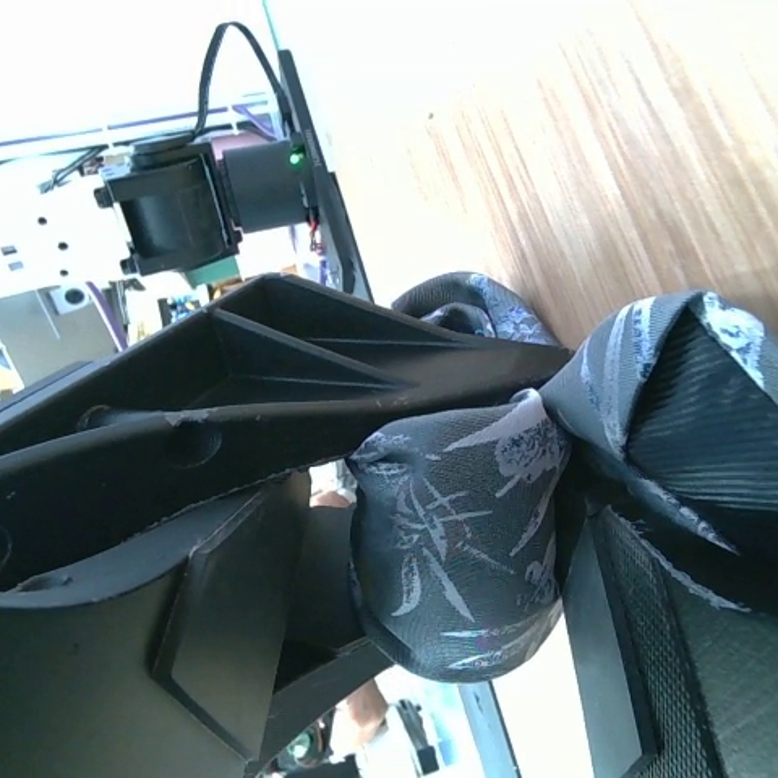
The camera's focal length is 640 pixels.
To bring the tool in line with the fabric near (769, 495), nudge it right.
